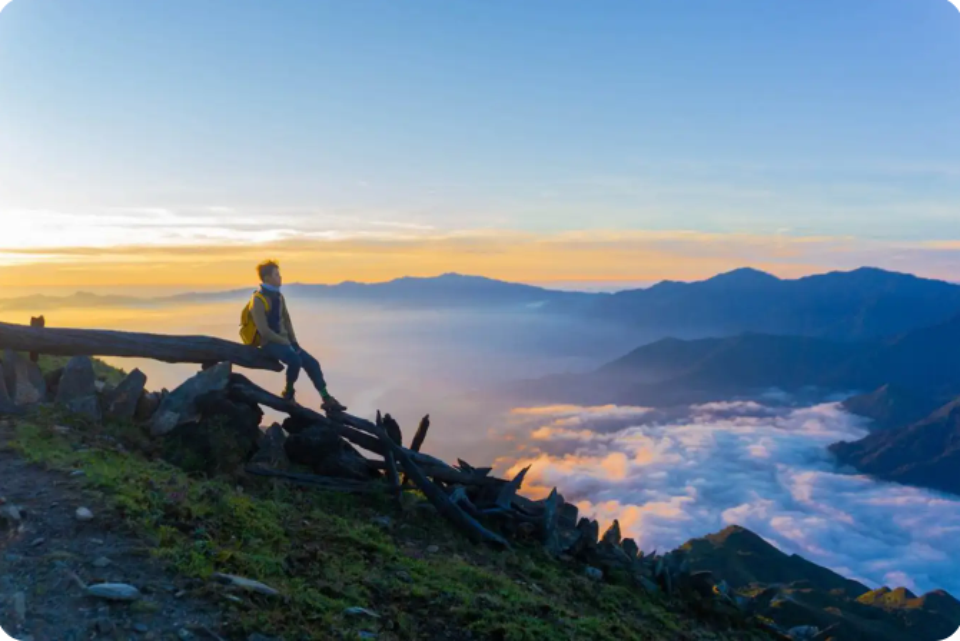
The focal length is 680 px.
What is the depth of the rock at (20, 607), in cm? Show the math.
Endpoints: (18, 591), (20, 623)
Actual size ≈ 31.2 cm
Size in pixels = √((20 - 18)² + (623 - 591)²) = 32 px
Depth = focal length · actual size / size in pixels = 680 · 31.2 / 32 = 663.0 cm
